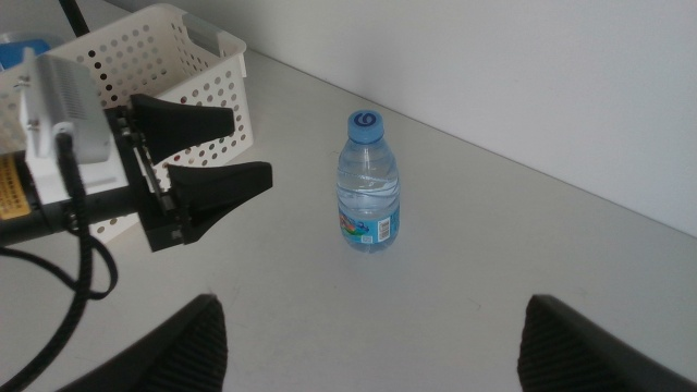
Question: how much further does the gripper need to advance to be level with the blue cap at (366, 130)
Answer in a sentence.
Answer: Only counting the approach direction, the blue cap at (366, 130) is forward of the fingertip plane by 32.9 centimetres.

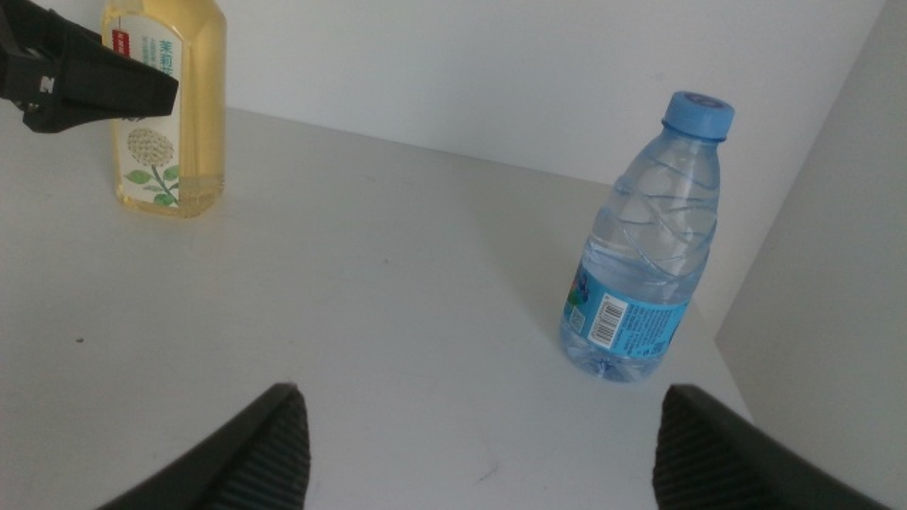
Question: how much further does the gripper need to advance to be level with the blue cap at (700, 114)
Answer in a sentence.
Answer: Only counting the approach direction, the blue cap at (700, 114) is forward of the fingertip plane by 21.9 centimetres.

